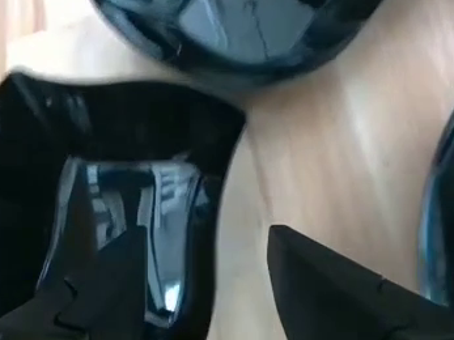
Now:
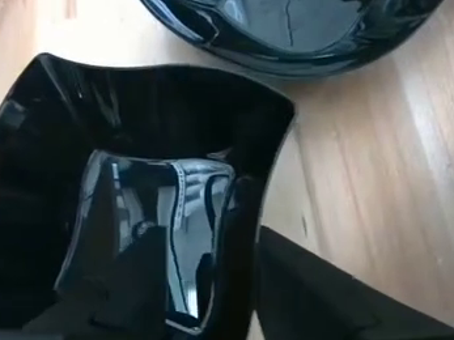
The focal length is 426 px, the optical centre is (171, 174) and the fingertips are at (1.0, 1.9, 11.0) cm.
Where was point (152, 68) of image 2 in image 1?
[116, 83]
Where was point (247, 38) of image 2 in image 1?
[207, 50]
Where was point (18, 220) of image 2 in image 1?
out of view
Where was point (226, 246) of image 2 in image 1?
[194, 242]
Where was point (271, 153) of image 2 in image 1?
[227, 156]
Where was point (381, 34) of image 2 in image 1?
[323, 45]
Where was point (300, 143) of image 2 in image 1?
[253, 146]
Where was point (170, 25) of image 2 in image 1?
[134, 40]
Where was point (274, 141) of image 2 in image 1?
[228, 146]
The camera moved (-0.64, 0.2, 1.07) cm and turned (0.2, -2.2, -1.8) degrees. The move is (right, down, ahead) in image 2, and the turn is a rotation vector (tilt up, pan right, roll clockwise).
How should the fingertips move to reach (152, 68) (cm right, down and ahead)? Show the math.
Match in image 1: (116, 83)
Lens distortion: small
With the camera's turn undone = (116, 83) rotated by (-0.2, 2.2, 1.8) degrees = (135, 84)
Shift in x = 135 - 152 = -17 px
Pixels from centre = 135 - 171 = -36 px
Depth = (focal length × move right - pixels from centre × move ahead) / shift = (426 × (-0.64) - (-36) × 1.07) / (-17) = (-272.64 - (-38.52)) / (-17) = -234.12 / (-17) = 13.8 cm
Right of the camera = (x - centre x) × depth / focal length = (152 - 171) × 13.8 / 426 = -0.6 cm
Down from the camera = (y - centre y) × depth / focal length = (68 - 174) × 13.8 / 426 = -3.4 cm
From the fingertips = (right, down, depth) - fingertips = (-0.6, -3.4, 13.8) - (1.0, 1.9, 11.0) = (-1.6, -5.3, 2.8) cm
Would closing now pinch that exact spot? no
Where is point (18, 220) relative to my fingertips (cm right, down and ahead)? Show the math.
Match in image 1: out of view, so can't triangulate
Depth by eye ≈ 13.4 cm
Right of the camera = (x - centre x) × depth / focal length = (18 - 171) × 13.4 / 426 = -4.8 cm
Down from the camera = (y - centre y) × depth / focal length = (220 - 174) × 13.4 / 426 = 1.4 cm
From the fingertips = (right, down, depth) - fingertips = (-4.8, 1.4, 13.4) - (1.0, 1.9, 11.0) = (-5.8, -0.5, 2.4) cm
Would closing now pinch that exact spot? no
